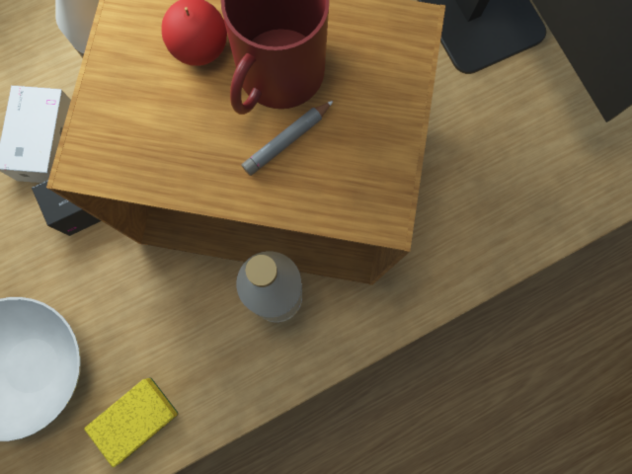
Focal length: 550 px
<question>Check whether the marker near (x=284, y=138) lies at a greater depth than the box near (x=32, y=132). (Y/N)</question>
<answer>N</answer>
<question>Give the depth of the mug near (x=276, y=66) relative to the camera. No need to be exact.</question>
<answer>It's about 19 inches away.</answer>
<question>Pixel (x=142, y=3): more than 10 inches from the lens or not? (Y/N)</question>
<answer>Y</answer>
<question>Which is at a greater distance from the camera, pixel (x=339, y=18) or pixel (x=271, y=235)?</question>
<answer>Pixel (x=271, y=235) is further away.</answer>
<question>Work out which of pixel (x=379, y=473) and the bottle near (x=271, y=290) is closer to the camera.</question>
<answer>The bottle near (x=271, y=290), it seems.</answer>
<question>What distance is pixel (x=144, y=155) from the camera at? No need to be exact.</question>
<answer>The depth is 22 inches.</answer>
<question>So is pixel (x=87, y=202) further from the camera than 50 inches, would you say? (Y/N)</question>
<answer>N</answer>
<question>Compute the depth of pixel (x=170, y=236) in camera coordinates. No need to be exact.</question>
<answer>Pixel (x=170, y=236) sits about 33 inches away.</answer>
